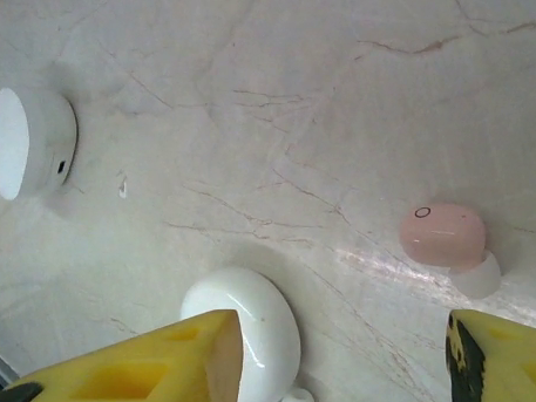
| left or right from the gripper to the pink earbud at column 441, row 234 | right |
| the pink earbud at column 441, row 234 forward separation from the gripper tips along the tool axis (cm) | 3 |
